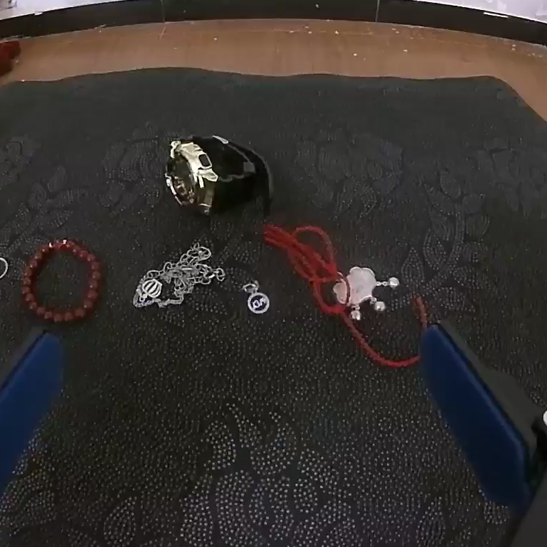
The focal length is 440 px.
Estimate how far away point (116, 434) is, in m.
0.216
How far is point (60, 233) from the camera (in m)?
0.314
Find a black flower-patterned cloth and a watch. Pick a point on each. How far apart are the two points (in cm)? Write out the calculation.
Black flower-patterned cloth: pixel (230, 489), depth ~ 19.6 cm
Watch: pixel (214, 174), depth ~ 29.4 cm
Difference in the image plane ~ 17.1 cm
Depth difference = 29.4 - 19.6 = 9.8 cm
Straight-line distance = sqrt(difference in the image plane**2 + depth difference**2) = sqrt(17.1**2 + 9.8**2) = 19.7 cm
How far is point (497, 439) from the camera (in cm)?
6.4
